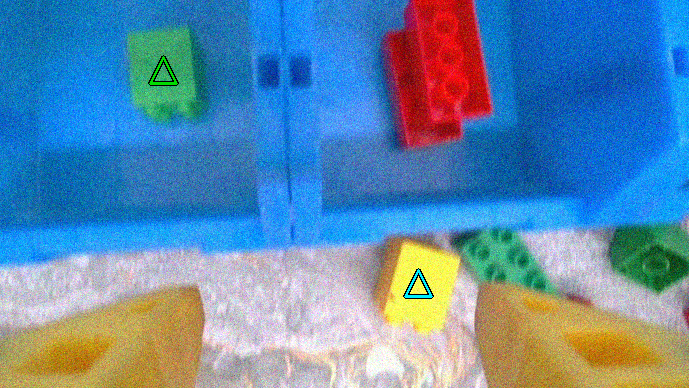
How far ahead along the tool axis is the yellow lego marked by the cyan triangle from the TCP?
106 mm
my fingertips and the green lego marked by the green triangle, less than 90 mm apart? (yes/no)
no
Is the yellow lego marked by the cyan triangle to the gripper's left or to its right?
right
